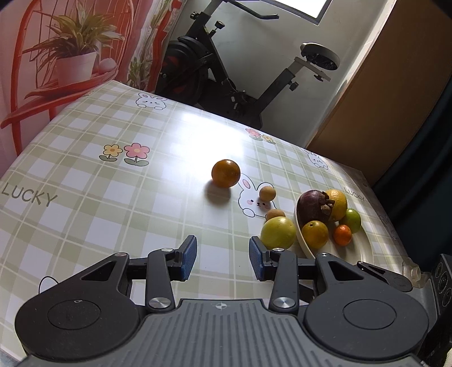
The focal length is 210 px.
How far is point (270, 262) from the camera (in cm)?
10.2
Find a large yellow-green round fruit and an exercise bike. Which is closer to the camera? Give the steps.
Large yellow-green round fruit: pixel (278, 232), depth ≈ 25.4 cm
Exercise bike: pixel (184, 80), depth ≈ 110.6 cm
Comparison: 25.4 < 110.6
Answer: large yellow-green round fruit
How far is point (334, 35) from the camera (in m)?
0.87
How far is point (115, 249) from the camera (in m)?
0.20
